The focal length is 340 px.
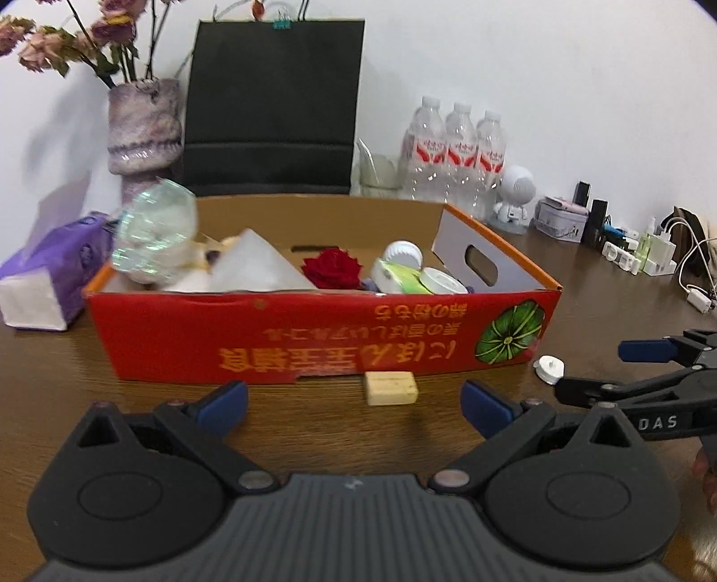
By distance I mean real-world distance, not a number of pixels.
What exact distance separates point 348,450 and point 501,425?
0.335 feet

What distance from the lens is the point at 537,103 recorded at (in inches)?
21.25

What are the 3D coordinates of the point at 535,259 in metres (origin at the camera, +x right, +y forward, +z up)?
(0.294, 0.488, 0.067)

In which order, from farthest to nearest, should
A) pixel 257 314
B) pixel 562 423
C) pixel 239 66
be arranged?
pixel 239 66
pixel 257 314
pixel 562 423

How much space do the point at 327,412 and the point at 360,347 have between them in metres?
0.046

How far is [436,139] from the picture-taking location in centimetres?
52.1

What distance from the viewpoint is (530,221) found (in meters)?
0.689

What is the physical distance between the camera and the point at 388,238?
0.419 meters

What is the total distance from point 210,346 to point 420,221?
12.28 inches

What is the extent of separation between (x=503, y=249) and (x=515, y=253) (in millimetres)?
18

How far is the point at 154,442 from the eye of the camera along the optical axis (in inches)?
3.09

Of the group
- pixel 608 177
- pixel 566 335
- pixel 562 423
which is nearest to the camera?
pixel 562 423

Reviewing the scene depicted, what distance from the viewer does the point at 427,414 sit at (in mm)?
204

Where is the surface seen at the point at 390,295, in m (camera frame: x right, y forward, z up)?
(0.020, 0.192, 0.003)

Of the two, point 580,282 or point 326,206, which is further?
point 580,282

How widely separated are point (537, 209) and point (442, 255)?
1.408ft

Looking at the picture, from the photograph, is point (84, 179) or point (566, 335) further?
point (84, 179)

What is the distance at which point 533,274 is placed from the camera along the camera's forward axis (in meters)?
0.249

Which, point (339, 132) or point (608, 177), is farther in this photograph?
point (608, 177)

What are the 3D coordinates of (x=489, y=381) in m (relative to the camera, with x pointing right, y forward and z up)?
(0.101, 0.233, -0.061)

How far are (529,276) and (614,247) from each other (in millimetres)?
506

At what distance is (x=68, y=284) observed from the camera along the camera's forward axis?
0.224 metres

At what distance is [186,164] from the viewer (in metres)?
0.419
